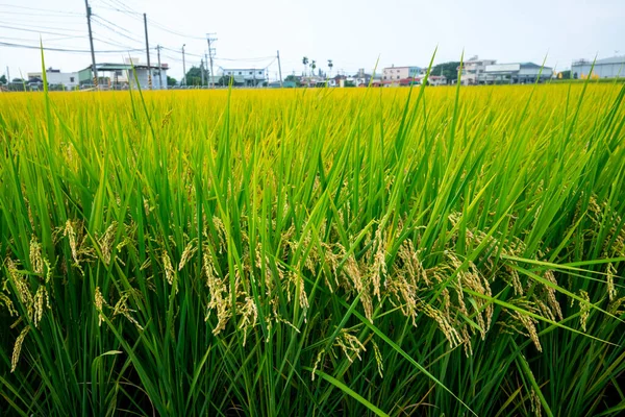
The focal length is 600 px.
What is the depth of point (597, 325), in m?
1.805
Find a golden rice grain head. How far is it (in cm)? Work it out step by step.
Pixel: (18, 348)
Edge pixels: (10, 372), (26, 326)
Apparent span = sqrt((26 - 10)^2 + (372 - 326)^2) = 49 px
Physical span: about 13.0 cm
Depth = focal length * physical span / apparent span = 600 * 13.0 / 49 = 159.2 cm
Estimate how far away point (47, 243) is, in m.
1.664
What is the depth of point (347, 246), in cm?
162.9
